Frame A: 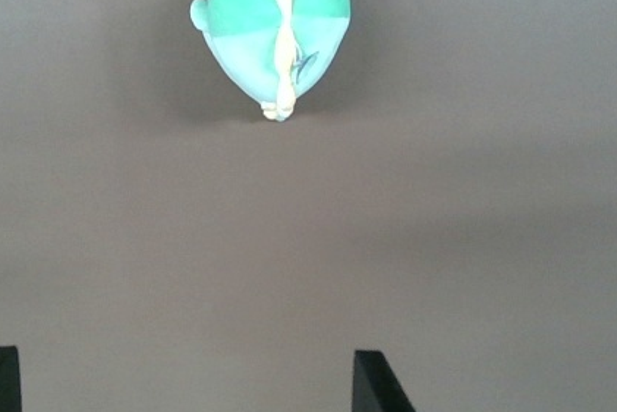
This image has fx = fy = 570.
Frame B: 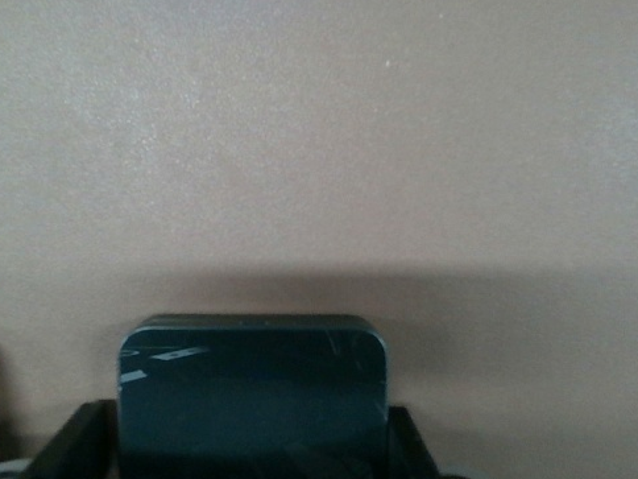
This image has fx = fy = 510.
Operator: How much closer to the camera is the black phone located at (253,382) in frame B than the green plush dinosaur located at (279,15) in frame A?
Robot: 239 millimeters
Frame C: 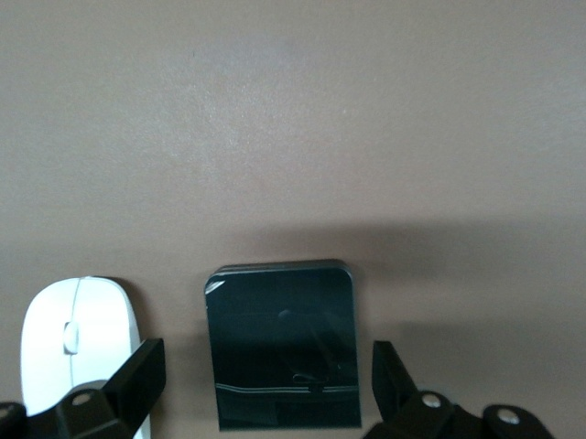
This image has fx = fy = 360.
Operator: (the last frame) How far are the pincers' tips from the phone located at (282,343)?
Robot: 9 millimeters
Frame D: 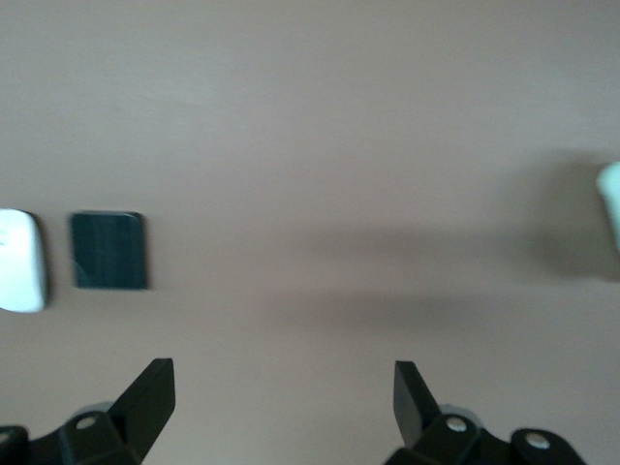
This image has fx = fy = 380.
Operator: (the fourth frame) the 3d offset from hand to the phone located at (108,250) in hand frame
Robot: left 201 millimeters, up 16 millimeters, forward 232 millimeters
